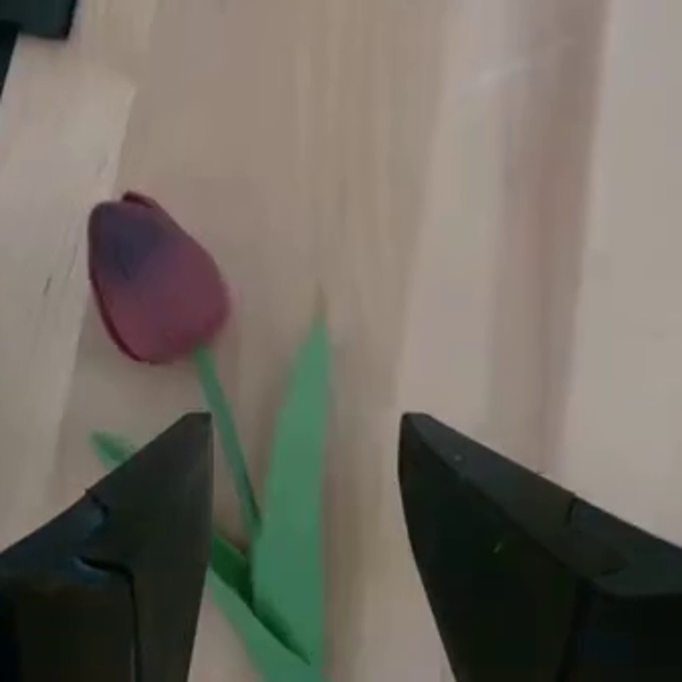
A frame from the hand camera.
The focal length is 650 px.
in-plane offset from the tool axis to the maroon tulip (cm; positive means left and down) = +3.4, -0.7
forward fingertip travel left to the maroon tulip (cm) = 6.3
